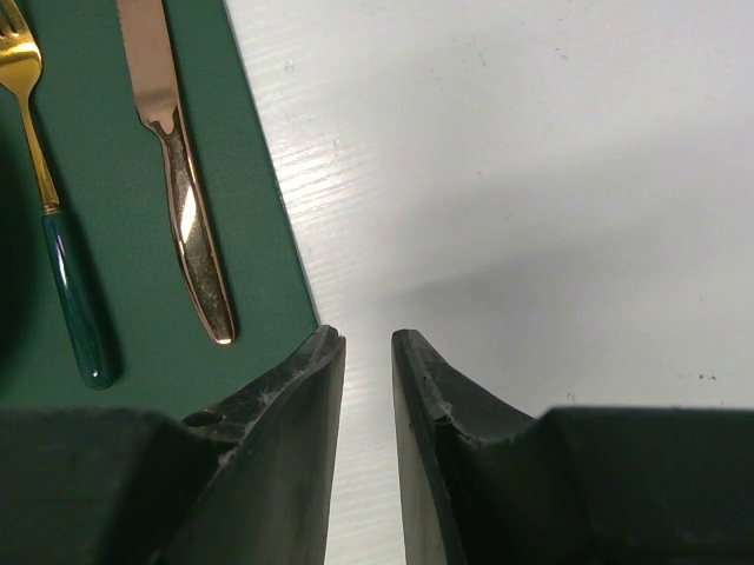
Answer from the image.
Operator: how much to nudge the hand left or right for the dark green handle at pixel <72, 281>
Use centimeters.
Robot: It's 13.0 centimeters left.
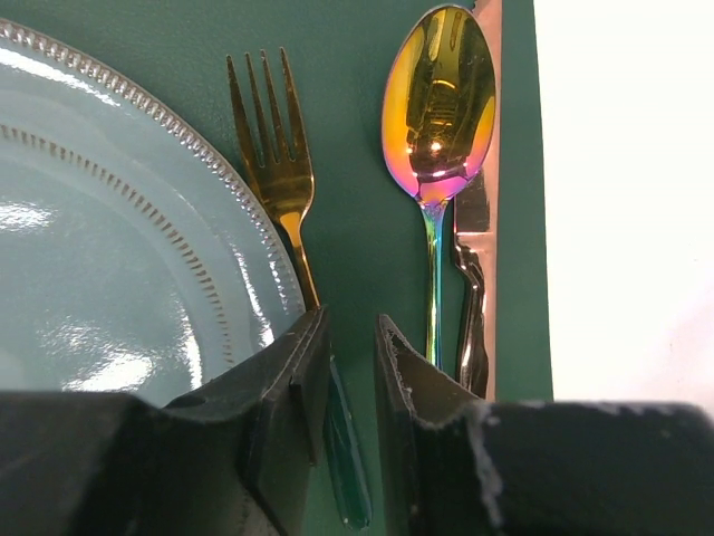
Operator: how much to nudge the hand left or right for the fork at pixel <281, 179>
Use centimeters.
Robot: It's 2.5 centimeters left.
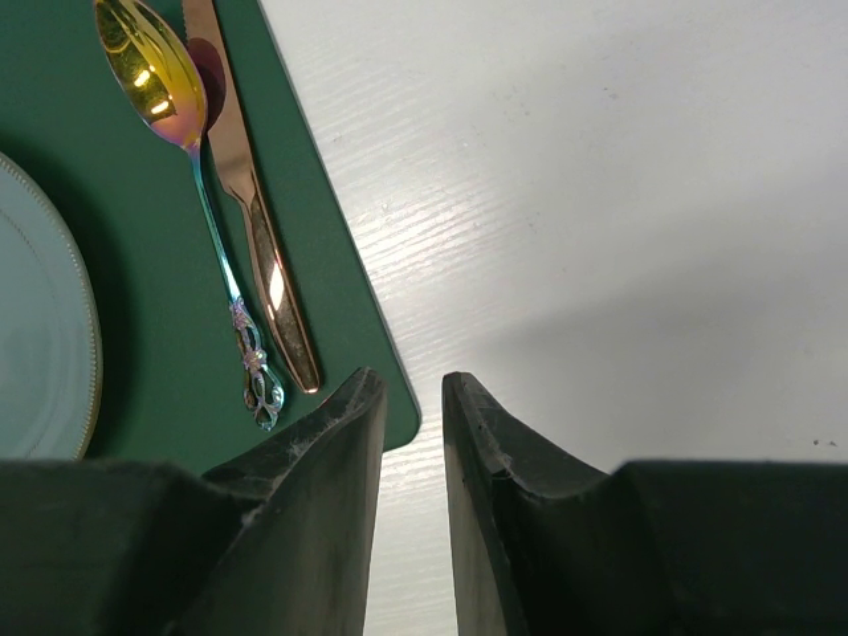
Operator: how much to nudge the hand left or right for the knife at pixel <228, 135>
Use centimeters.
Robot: It's 8.6 centimeters left.
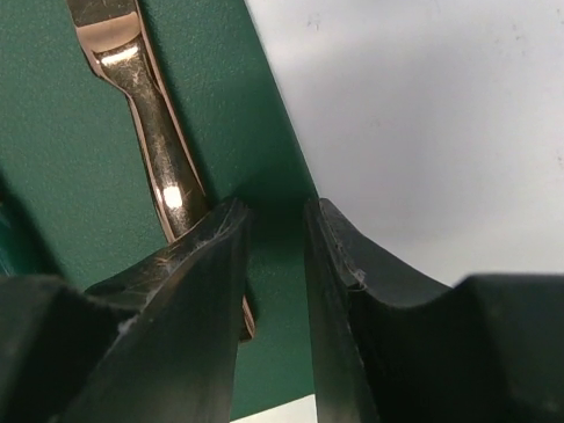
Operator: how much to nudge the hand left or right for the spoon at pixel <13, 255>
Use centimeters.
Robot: It's 8.4 centimeters left.
